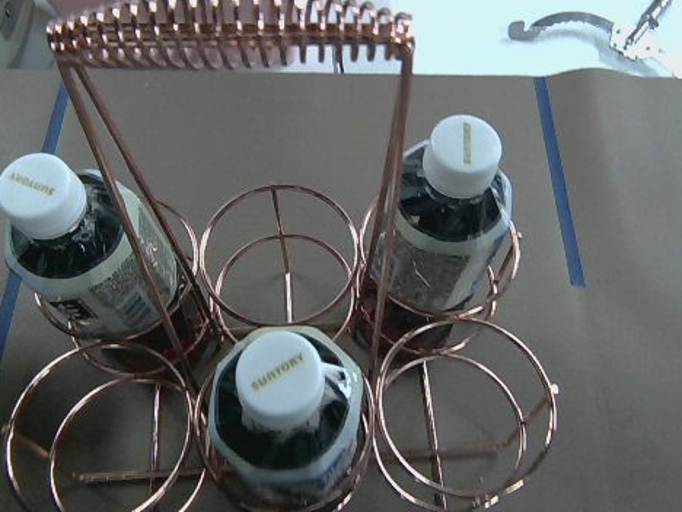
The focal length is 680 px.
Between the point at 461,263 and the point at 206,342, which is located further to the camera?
the point at 206,342

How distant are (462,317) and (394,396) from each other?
0.316ft

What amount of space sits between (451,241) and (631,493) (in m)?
0.233

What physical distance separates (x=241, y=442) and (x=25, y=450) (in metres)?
0.227

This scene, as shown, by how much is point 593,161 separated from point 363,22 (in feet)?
1.372

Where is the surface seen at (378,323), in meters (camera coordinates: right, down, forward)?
(0.016, 0.029, 0.298)

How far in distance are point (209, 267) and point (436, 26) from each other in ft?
1.358

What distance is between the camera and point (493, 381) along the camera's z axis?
45.2 cm

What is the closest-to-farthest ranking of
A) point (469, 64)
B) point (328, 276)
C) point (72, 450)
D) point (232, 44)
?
point (232, 44) < point (72, 450) < point (328, 276) < point (469, 64)

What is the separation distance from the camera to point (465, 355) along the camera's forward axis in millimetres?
460

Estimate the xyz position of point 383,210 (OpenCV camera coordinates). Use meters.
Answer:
(0.018, -0.018, 0.276)

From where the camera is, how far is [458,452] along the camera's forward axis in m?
0.428

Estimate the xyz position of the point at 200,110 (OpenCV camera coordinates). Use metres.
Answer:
(-0.115, -0.120, 0.554)

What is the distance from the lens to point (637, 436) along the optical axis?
437 millimetres

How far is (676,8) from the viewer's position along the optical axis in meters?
0.760

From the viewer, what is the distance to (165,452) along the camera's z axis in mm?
428

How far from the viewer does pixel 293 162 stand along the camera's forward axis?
0.531 meters

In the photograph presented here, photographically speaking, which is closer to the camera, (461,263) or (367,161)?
(461,263)

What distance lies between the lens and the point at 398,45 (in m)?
0.167

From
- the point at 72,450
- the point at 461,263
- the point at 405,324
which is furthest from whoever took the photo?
the point at 72,450

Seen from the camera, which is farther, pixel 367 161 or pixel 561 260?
pixel 367 161

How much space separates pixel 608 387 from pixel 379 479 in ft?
0.538

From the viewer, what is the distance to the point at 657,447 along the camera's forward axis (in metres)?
0.434
